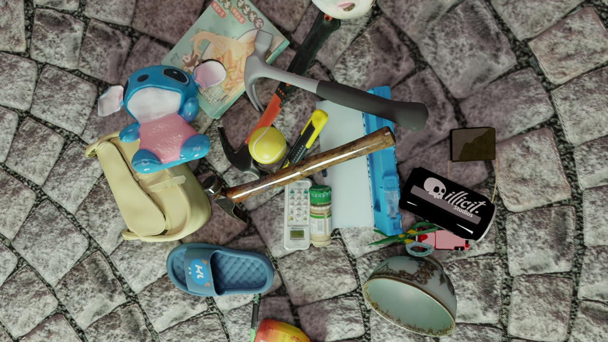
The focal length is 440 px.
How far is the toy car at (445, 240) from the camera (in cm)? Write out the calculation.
Edge pixels: (415, 239), (468, 241)
Actual span across the line of sight ≈ 9.4 cm
Span in the image = sqrt((468 - 415)^2 + (241 - 239)^2) = 53 px
Depth = focal length * actual span / span in the image = 440 * 9.4 / 53 = 78.0 cm
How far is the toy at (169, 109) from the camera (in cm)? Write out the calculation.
Edge pixels: (219, 61), (135, 170)
Actual span across the line of sight ≈ 23.2 cm
Span in the image = sqrt((219 - 135)^2 + (170 - 61)^2) = 138 px
Depth = focal length * actual span / span in the image = 440 * 23.2 / 138 = 74.0 cm
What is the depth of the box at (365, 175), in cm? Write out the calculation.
Edge pixels: (317, 102), (401, 233)
Actual span across the line of sight ≈ 26.8 cm
Span in the image = sqrt((401 - 317)^2 + (233 - 102)^2) = 156 px
Depth = focal length * actual span / span in the image = 440 * 26.8 / 156 = 75.6 cm
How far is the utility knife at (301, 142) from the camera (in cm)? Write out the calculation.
Edge pixels: (321, 109), (285, 167)
Actual span across the line of sight ≈ 12.3 cm
Span in the image = sqrt((321 - 285)^2 + (167 - 109)^2) = 68 px
Depth = focal length * actual span / span in the image = 440 * 12.3 / 68 = 79.6 cm
